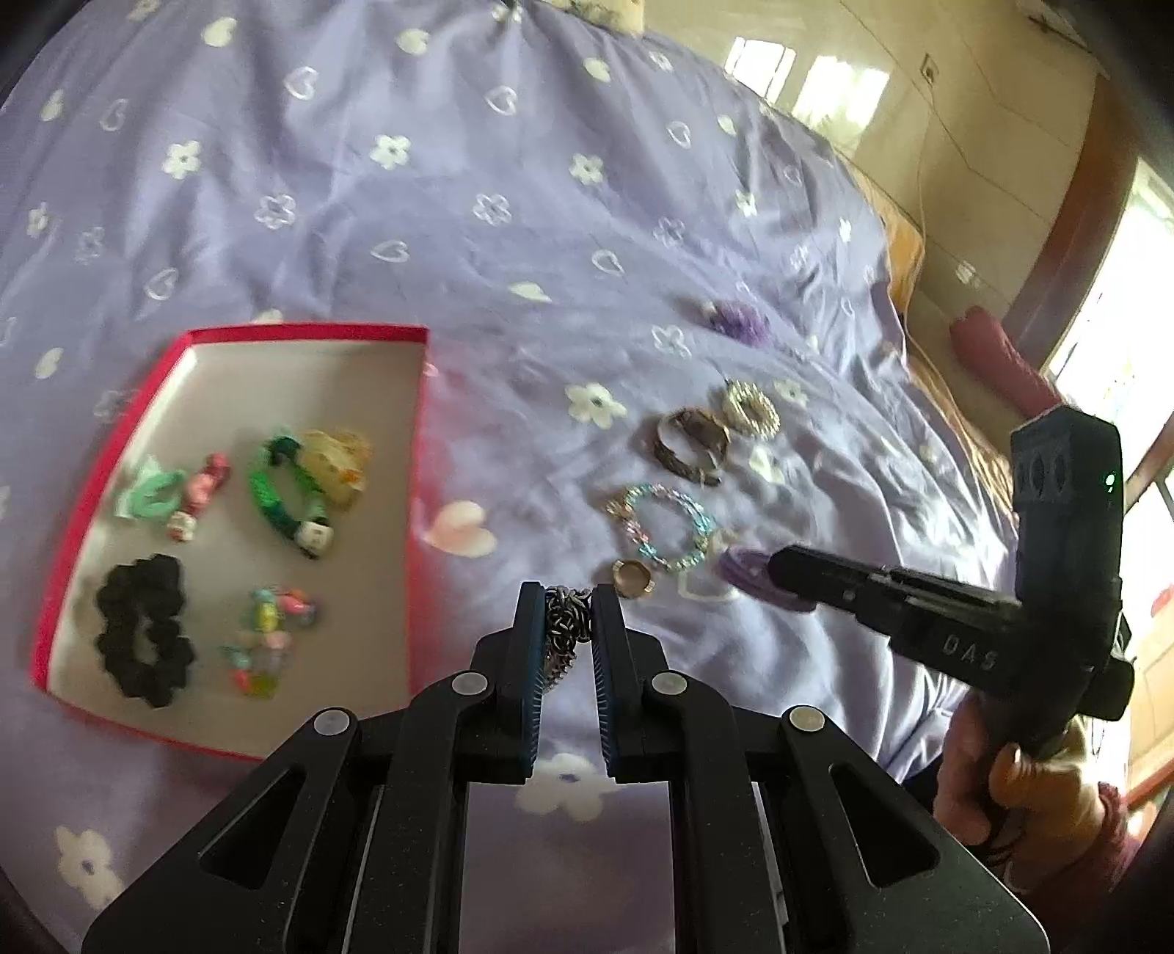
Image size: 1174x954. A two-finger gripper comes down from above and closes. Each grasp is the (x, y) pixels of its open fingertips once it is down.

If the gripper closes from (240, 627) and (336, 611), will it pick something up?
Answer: No

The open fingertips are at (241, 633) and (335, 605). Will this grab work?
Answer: No

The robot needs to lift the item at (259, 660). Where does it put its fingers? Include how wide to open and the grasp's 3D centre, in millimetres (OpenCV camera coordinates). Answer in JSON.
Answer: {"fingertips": [[245, 572], [299, 691]], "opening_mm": 69, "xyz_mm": [-137, 67, 168]}

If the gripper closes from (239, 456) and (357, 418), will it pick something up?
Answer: No

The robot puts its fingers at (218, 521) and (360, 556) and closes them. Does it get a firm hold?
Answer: No

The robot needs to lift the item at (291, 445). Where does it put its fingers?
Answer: [[241, 506], [384, 454]]

